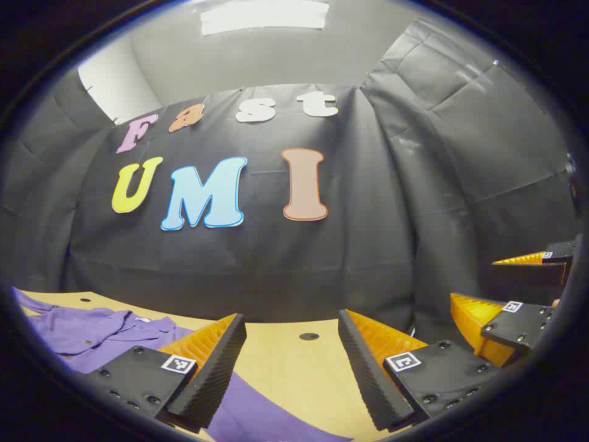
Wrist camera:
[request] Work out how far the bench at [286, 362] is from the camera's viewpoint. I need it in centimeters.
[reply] 35.1cm
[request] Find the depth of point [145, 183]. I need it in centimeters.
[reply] 79.5cm
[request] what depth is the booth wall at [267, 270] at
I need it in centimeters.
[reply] 66.3cm
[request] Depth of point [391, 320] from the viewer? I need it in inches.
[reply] 22.5in
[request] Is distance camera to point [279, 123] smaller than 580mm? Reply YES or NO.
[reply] NO
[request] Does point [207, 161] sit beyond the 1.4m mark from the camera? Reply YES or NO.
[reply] NO
